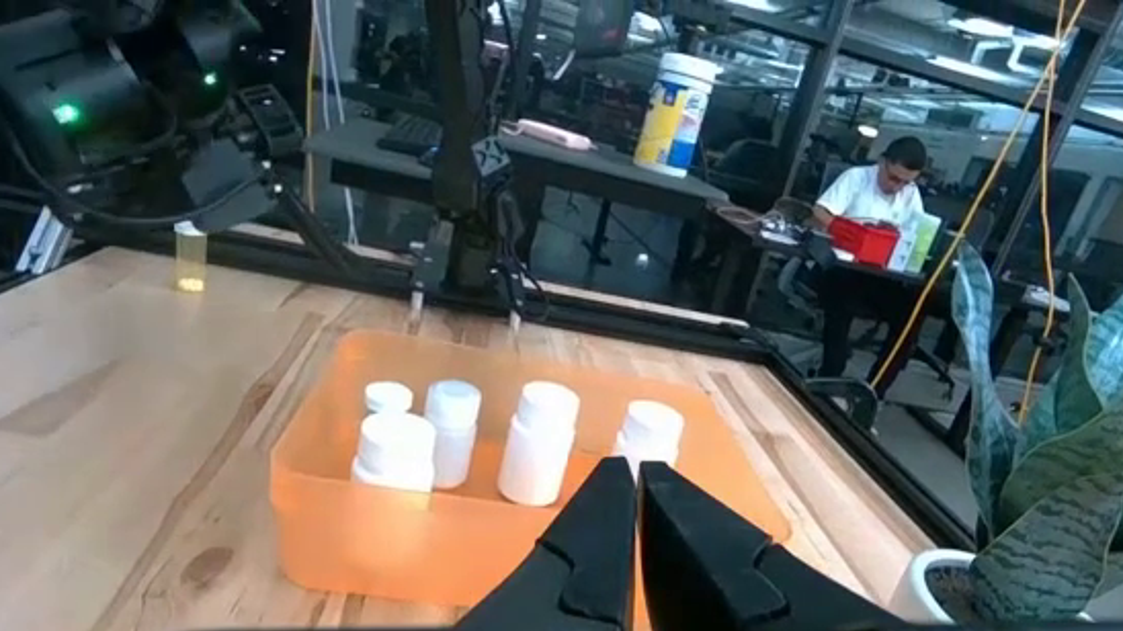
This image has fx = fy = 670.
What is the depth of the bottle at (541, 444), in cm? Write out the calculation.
Physical size ≈ 3.9 cm
Edges: (509, 436), (571, 452)
Size in pixels = √((571 - 509)² + (452 - 436)²) = 64 px
Distance from the camera = focal length × physical size / size in pixels = 670 × 3.9 / 64 = 40.8 cm
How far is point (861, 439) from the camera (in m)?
0.624
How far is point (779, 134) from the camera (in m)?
3.459
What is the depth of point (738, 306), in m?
3.099
